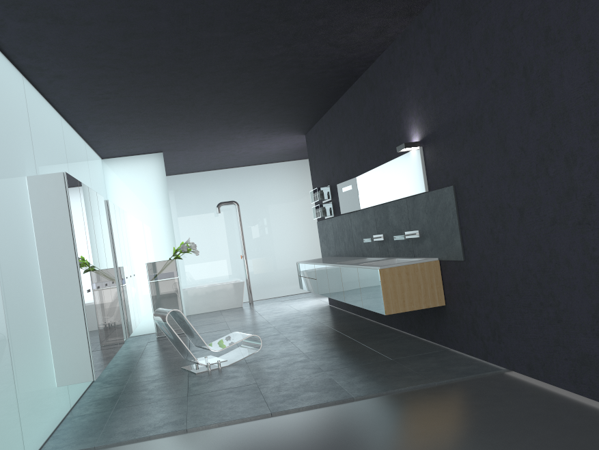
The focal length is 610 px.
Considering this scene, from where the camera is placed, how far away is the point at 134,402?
660 centimetres

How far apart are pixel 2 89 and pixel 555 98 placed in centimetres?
498

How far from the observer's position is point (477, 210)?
5997 mm

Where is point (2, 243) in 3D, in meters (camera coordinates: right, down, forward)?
(-2.54, 0.16, 5.15)

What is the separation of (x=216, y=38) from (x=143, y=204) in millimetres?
6829

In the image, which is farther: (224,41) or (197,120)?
(197,120)

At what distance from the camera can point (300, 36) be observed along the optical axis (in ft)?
22.7

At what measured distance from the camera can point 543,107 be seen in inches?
186

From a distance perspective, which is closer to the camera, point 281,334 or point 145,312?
point 281,334

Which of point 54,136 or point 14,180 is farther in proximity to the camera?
point 54,136

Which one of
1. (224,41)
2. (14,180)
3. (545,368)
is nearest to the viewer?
(545,368)

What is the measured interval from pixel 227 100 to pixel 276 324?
14.3ft

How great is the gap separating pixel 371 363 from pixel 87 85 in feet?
15.9

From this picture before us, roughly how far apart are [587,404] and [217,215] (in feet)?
43.2

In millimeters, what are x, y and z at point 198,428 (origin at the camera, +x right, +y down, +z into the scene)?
(-900, 1809, 5320)

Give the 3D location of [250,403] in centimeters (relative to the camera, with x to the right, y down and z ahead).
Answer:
(-48, 175, 587)

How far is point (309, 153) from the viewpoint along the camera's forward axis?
43.7ft

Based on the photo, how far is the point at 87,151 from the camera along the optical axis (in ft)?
35.7

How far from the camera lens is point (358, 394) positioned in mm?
5676

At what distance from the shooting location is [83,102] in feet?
27.1

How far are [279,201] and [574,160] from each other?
13.0 m

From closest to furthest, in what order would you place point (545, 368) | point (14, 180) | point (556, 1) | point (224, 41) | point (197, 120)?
1. point (556, 1)
2. point (545, 368)
3. point (14, 180)
4. point (224, 41)
5. point (197, 120)

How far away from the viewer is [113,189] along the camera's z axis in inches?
499
